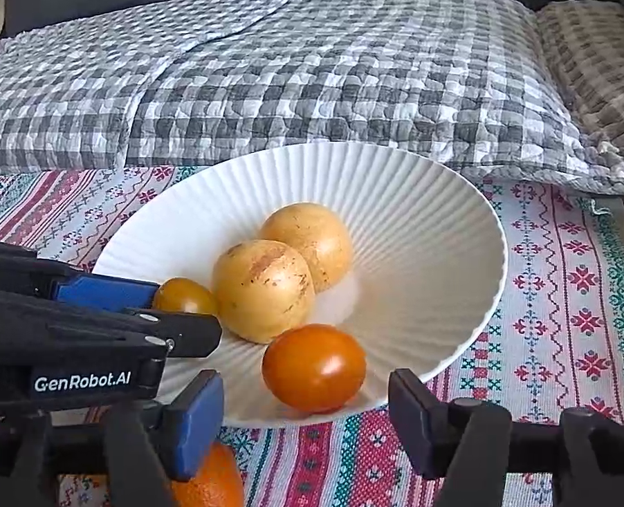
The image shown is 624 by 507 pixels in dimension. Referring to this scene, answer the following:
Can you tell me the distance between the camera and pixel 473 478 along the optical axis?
6.8cm

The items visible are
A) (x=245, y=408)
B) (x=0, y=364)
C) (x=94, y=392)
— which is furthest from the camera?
(x=245, y=408)

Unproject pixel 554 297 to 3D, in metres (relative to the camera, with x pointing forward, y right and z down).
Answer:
(0.254, 0.130, 0.023)

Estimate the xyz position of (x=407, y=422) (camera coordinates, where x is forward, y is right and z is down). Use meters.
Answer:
(0.110, 0.021, 0.038)

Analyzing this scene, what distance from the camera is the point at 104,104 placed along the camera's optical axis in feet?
1.41

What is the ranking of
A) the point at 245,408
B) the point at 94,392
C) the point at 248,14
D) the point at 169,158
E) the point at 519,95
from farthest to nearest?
the point at 248,14 → the point at 169,158 → the point at 519,95 → the point at 245,408 → the point at 94,392

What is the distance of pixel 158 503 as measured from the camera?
61 mm

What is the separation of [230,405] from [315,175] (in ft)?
0.58

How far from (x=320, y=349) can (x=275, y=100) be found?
0.938 feet

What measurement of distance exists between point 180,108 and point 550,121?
29.2cm

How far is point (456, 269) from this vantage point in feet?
0.79

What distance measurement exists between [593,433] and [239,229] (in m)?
0.26

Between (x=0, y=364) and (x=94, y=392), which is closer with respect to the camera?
(x=0, y=364)

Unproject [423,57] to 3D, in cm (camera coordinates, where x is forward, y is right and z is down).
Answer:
(40.8, 9.4, -16.7)

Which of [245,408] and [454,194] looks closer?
[245,408]

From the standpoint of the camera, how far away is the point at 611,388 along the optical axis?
0.20 meters

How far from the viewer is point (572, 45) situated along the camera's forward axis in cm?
50.7

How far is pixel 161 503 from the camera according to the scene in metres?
0.06

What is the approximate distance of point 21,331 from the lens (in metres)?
0.12

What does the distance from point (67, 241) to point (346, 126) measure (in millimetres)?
221

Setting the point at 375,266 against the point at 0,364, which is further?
the point at 375,266

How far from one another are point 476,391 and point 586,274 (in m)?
0.10

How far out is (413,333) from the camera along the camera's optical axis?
8.62 inches
